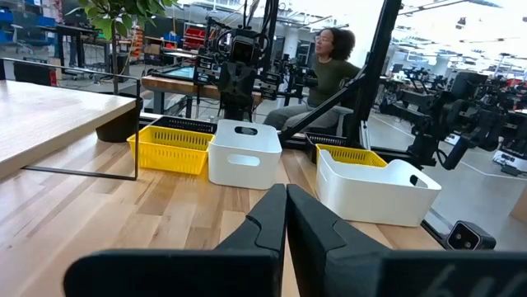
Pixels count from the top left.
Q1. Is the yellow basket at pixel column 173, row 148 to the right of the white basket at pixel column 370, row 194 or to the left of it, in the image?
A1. left

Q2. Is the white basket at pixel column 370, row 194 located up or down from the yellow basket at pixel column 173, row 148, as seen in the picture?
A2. down

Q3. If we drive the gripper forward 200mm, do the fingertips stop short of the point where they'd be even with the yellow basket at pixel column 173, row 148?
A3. yep

